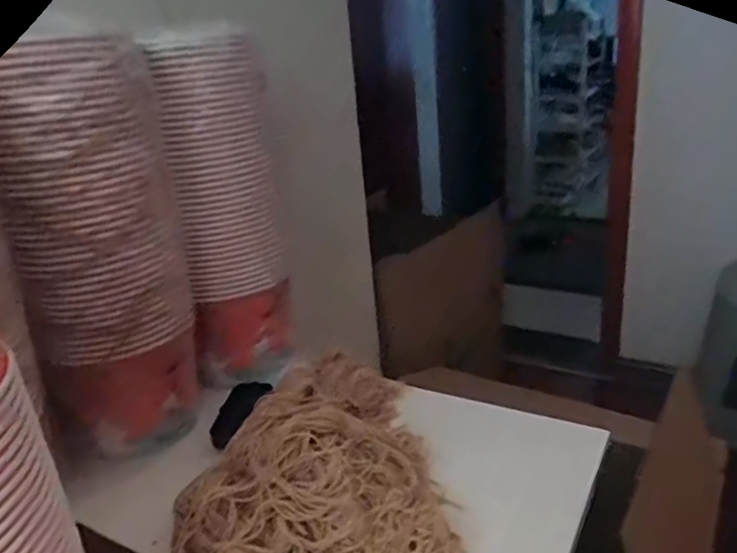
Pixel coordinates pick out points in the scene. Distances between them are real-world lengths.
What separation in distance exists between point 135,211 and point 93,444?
0.260m

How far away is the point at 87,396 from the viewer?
2.145ft

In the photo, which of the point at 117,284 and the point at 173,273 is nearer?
the point at 117,284

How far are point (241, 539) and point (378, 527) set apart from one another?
0.382ft

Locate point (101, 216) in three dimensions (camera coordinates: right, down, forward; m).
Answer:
(-0.251, -0.056, 0.564)

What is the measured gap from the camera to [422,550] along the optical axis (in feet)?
1.587

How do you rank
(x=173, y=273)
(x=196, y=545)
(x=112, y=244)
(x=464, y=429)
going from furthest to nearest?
(x=464, y=429) → (x=173, y=273) → (x=112, y=244) → (x=196, y=545)

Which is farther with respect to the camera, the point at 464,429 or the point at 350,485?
the point at 464,429

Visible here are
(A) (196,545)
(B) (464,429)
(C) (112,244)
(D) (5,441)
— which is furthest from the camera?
(B) (464,429)

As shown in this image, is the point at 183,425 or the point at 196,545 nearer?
the point at 196,545

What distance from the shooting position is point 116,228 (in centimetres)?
57.6

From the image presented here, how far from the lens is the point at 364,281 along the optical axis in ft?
4.613

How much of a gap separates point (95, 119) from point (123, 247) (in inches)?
4.89

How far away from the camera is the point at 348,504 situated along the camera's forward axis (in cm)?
51.1

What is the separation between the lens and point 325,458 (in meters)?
0.533

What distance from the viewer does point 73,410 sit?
0.646m

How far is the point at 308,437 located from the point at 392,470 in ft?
0.311

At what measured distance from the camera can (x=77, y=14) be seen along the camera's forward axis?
1.135 metres

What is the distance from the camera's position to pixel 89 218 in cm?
55.9

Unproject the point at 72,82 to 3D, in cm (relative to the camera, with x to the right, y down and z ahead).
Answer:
(-24.9, -16.3, 50.6)

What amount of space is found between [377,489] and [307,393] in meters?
0.172

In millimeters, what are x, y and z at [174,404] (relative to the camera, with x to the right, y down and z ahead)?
(-217, 143, 671)

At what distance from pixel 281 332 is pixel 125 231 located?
299mm
